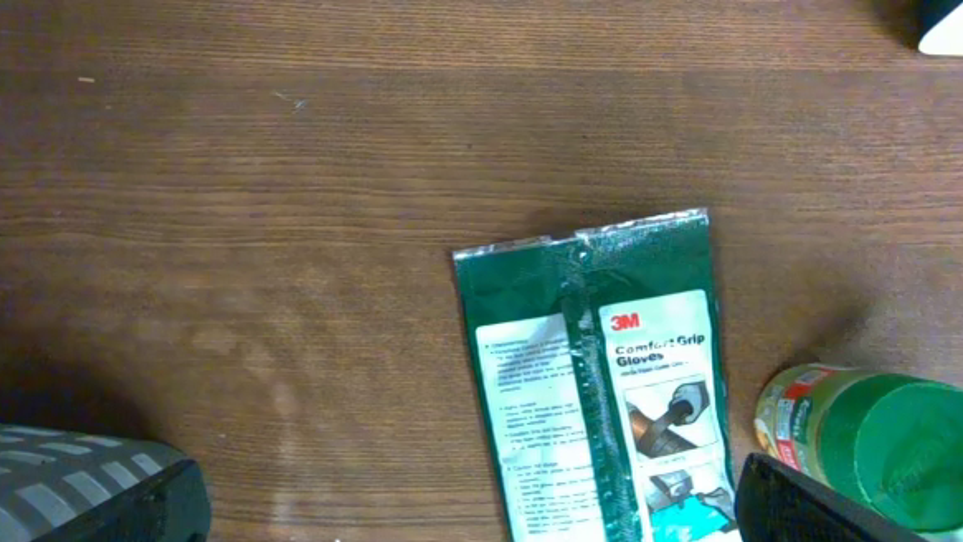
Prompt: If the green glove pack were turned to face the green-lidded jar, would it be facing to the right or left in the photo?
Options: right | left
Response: right

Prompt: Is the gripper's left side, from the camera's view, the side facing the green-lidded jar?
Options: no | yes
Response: no

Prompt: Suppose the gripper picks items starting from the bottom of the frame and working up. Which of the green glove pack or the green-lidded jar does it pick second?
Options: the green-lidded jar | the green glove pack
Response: the green glove pack

